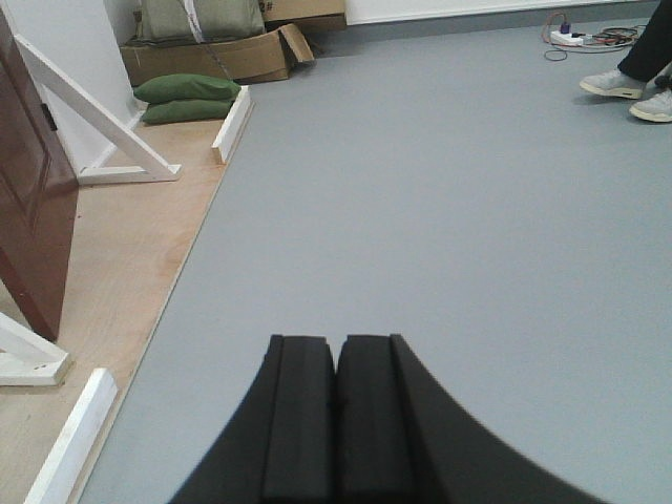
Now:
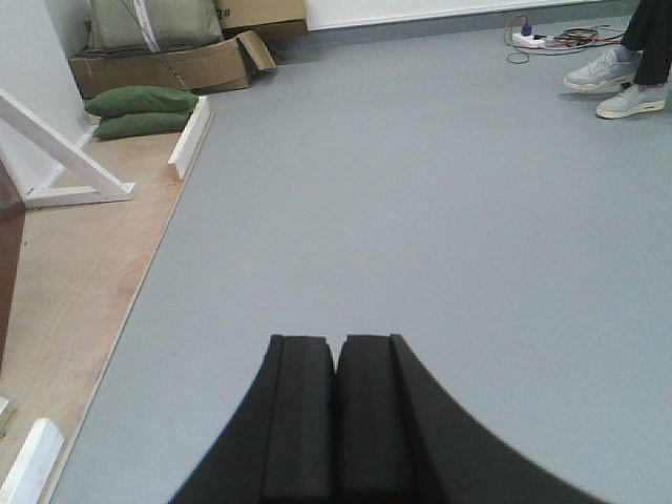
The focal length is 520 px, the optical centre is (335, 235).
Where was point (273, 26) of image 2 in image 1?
[313, 20]
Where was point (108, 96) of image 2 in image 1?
[156, 82]
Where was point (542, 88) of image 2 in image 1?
[578, 85]
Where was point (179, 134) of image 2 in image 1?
[221, 121]
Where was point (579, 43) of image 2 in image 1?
[618, 42]
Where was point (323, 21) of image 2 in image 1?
[363, 16]
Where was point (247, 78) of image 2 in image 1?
[286, 69]
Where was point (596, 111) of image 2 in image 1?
[632, 111]
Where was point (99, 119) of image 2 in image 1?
[146, 104]
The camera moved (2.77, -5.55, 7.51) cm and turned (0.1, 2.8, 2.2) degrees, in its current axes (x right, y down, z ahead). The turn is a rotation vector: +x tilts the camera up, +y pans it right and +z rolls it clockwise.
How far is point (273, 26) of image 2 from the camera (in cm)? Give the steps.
Same point in image 1: (313, 20)
Lens distortion: small
Without the rotation = (313, 20) rotated by (-0.1, -2.8, -2.2) degrees = (279, 22)
Disparity in x = 279 - 273 = 6 px, too small to triangulate
Depth ≈ 285.5 cm
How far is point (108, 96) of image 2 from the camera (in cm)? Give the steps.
Same point in image 1: (156, 82)
Lens distortion: small
Without the rotation = (156, 82) rotated by (-0.1, -2.8, -2.2) degrees = (121, 88)
Disparity in x = 121 - 108 = 13 px
Pixels from centre = 121 - 335 = -214 px
Depth = (focal length · move right - pixels from centre · move ahead) / disparity = (520 · 2.77 - (-214) · 7.51) / 13 = (1440.4 - (-1607.14)) / 13 = 3047.54 / 13 = 234.4 cm
